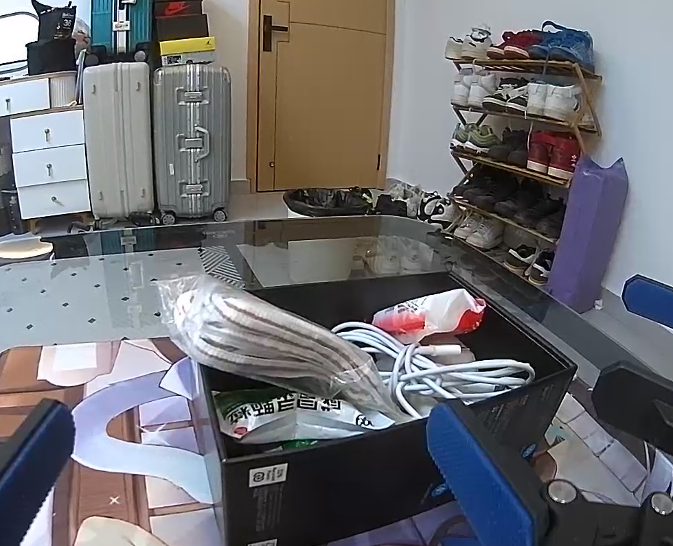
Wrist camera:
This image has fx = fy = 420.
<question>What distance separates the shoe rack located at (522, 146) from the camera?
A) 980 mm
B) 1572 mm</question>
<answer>B) 1572 mm</answer>
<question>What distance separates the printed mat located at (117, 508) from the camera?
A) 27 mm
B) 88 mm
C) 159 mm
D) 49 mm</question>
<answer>C) 159 mm</answer>
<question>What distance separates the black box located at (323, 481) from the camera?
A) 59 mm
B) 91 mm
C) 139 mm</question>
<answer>C) 139 mm</answer>
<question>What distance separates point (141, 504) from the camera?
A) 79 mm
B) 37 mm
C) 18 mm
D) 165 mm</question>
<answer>D) 165 mm</answer>
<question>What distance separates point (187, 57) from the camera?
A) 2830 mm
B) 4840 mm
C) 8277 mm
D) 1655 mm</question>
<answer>D) 1655 mm</answer>
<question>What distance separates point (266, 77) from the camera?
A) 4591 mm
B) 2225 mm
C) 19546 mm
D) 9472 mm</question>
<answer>B) 2225 mm</answer>
